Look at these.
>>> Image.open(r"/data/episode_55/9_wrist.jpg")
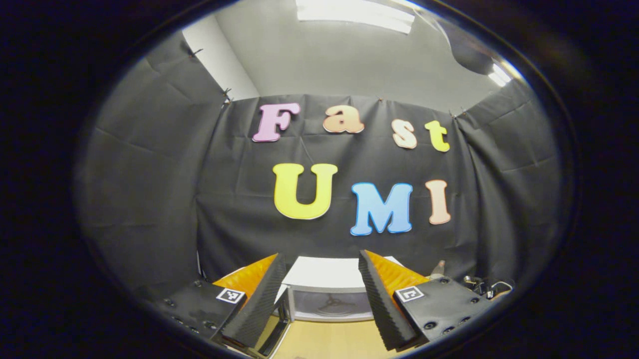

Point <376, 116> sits 95.5 cm from the camera.
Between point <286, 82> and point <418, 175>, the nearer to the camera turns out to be point <418, 175>.
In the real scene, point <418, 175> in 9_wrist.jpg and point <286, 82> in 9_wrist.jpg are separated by 241.5 cm, point to point.
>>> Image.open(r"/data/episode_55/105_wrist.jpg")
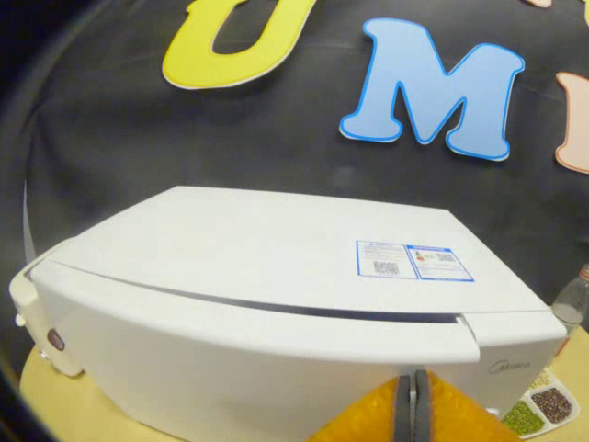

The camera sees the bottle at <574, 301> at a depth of 28.1 cm.
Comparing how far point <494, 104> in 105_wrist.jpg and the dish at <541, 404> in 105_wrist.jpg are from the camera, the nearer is the dish at <541, 404> in 105_wrist.jpg.
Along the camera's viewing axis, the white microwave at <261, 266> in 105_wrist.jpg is 21.2 cm out.
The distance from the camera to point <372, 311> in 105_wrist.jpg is 16.1 cm.
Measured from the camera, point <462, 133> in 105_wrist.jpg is 48.6 cm away.
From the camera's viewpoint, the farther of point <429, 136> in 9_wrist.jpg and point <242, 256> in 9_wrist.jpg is point <429, 136> in 9_wrist.jpg.
